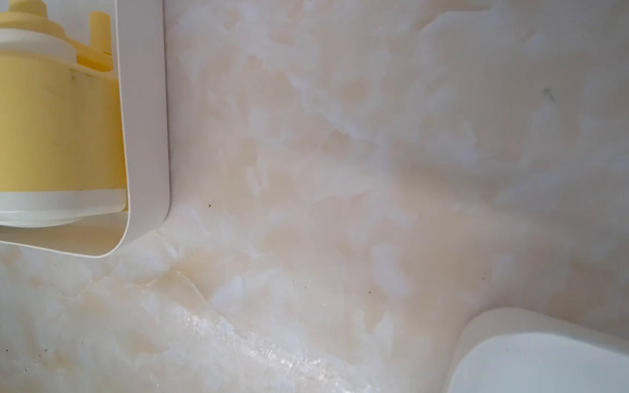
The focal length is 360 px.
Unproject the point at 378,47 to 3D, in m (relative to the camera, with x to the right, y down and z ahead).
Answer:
(0.027, -0.061, 0.173)

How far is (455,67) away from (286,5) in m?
0.082

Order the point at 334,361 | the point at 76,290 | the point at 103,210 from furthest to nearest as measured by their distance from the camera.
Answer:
1. the point at 76,290
2. the point at 334,361
3. the point at 103,210

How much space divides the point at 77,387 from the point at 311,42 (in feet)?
0.867

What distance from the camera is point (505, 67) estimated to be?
0.161m

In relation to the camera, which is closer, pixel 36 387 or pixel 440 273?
pixel 440 273

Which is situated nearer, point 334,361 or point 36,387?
point 334,361

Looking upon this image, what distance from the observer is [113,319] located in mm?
219

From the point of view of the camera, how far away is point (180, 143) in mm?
199

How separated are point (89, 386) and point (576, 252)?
29.1 cm

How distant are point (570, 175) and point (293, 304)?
12.9 centimetres

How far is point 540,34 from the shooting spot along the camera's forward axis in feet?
0.519

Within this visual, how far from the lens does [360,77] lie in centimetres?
17.5

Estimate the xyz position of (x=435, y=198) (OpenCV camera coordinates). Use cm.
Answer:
(5.2, 0.1, 16.9)

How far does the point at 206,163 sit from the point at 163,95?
42 millimetres

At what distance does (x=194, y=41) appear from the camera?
194mm

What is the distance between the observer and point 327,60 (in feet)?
0.584

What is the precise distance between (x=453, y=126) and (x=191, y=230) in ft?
0.464

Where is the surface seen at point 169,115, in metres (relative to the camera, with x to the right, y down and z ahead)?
(-0.084, -0.043, 0.200)

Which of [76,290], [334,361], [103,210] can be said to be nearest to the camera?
[103,210]

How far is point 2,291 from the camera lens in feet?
0.804

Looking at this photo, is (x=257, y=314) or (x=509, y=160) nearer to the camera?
(x=509, y=160)

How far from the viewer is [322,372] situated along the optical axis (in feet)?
0.607
